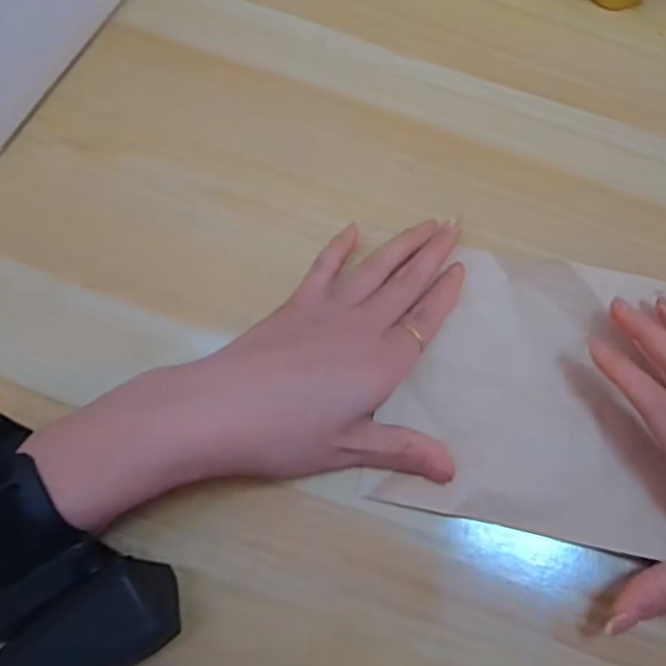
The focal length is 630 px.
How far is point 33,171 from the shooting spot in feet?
1.191

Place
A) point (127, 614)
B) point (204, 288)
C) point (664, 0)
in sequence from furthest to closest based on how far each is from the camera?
point (664, 0)
point (204, 288)
point (127, 614)

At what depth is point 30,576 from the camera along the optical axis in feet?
0.867

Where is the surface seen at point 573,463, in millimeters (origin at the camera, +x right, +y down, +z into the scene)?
(116, 61, 299)

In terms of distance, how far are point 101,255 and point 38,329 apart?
0.046 meters

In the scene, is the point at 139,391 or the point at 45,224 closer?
the point at 139,391

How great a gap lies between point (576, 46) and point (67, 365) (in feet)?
1.264

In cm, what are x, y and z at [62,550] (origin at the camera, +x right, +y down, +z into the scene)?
(-9.6, 7.6, 26.8)

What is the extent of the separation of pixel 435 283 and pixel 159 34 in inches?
9.41

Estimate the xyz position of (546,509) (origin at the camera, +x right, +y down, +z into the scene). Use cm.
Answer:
(10.0, 8.0, 29.4)

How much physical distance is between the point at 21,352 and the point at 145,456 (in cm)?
11.2

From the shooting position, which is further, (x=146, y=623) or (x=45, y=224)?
(x=45, y=224)

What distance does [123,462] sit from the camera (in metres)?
0.260

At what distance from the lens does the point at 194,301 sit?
342mm

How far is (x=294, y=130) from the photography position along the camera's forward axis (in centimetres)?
36.9

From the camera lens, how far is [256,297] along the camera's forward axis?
1.114 feet

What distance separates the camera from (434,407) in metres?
0.313

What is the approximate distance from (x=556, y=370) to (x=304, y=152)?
189 mm

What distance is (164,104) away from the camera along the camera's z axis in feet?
1.233

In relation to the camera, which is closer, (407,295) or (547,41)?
(407,295)

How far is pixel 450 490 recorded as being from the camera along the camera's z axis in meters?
0.300

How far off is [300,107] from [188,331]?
0.483ft

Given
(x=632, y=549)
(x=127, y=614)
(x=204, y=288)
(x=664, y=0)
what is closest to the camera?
(x=127, y=614)
